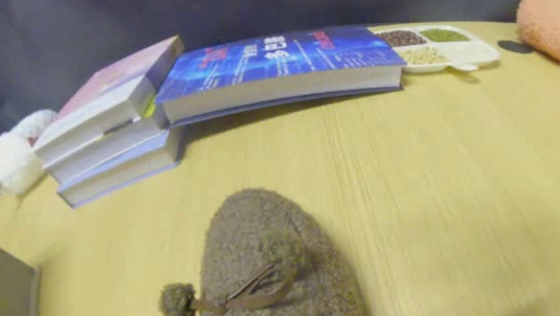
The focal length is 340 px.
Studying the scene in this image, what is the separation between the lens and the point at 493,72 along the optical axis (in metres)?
0.385

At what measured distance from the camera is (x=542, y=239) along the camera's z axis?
19.0cm

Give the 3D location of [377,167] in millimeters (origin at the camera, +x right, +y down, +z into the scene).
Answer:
(83, 8, 289)

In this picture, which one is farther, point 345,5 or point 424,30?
point 345,5

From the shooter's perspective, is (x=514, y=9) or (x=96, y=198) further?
(x=514, y=9)

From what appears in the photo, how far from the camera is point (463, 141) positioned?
29.0cm

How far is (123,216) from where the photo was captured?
0.344 m

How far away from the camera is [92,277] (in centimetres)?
29.3

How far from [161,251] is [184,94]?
186 millimetres

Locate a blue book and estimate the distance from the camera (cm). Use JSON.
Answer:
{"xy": [280, 70], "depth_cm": 37.0}

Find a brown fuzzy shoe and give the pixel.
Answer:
(275, 277)

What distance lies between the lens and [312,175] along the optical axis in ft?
0.989

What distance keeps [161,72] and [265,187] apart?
0.835ft

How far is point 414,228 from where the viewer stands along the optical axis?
0.229 m

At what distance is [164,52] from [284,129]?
25.0 cm

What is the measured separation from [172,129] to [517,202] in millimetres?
357

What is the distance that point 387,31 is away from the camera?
1.673 ft

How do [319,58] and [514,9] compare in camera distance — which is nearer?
[319,58]

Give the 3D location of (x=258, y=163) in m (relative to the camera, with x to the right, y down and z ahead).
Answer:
(-0.021, 0.005, 0.336)

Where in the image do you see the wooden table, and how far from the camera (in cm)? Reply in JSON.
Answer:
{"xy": [545, 226], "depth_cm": 19.7}
